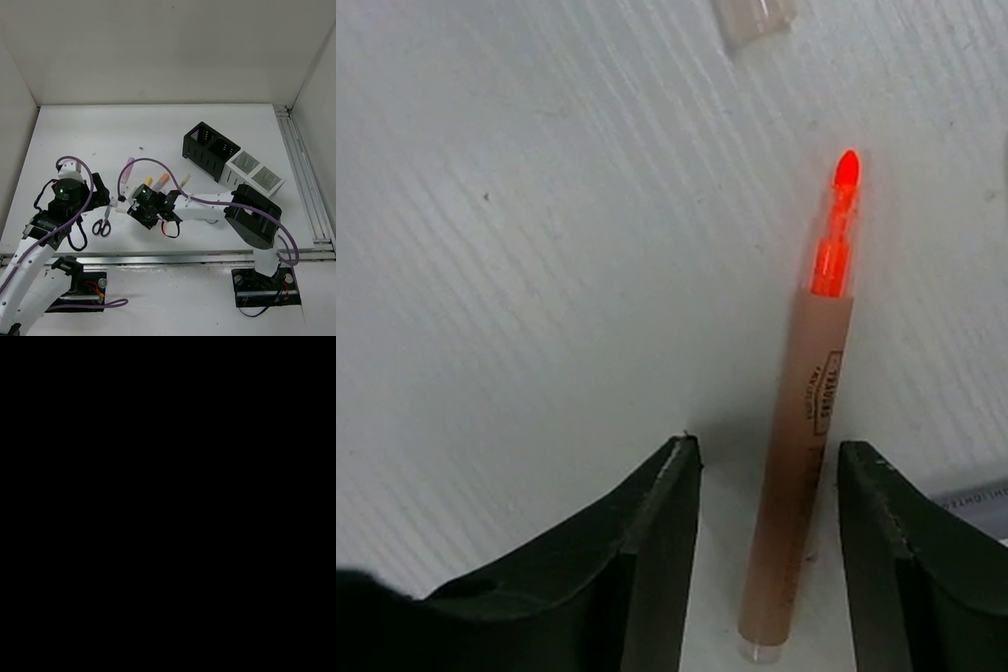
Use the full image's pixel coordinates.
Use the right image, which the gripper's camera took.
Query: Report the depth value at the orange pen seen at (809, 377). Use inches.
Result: 5.6
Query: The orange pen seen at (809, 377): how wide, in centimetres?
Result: 1.1
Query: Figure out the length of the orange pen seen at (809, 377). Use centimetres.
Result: 11.2
